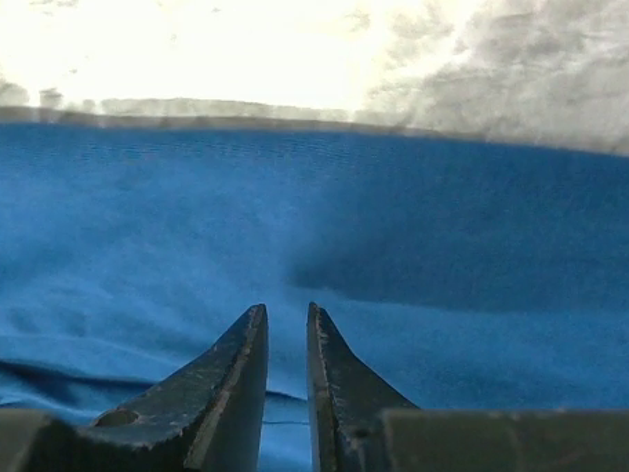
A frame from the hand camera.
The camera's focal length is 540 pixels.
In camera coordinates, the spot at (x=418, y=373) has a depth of 166 millimetres.
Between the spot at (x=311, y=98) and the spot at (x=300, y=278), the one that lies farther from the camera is the spot at (x=300, y=278).
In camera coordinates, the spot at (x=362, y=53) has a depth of 122 millimetres.
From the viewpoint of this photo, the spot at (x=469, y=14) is 113 millimetres away.
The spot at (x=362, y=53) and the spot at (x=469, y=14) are 24 millimetres apart.
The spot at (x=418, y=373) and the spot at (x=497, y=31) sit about 100 millimetres from each other.
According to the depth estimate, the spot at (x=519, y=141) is 126 millimetres from the camera.
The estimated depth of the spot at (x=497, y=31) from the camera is 114 millimetres.
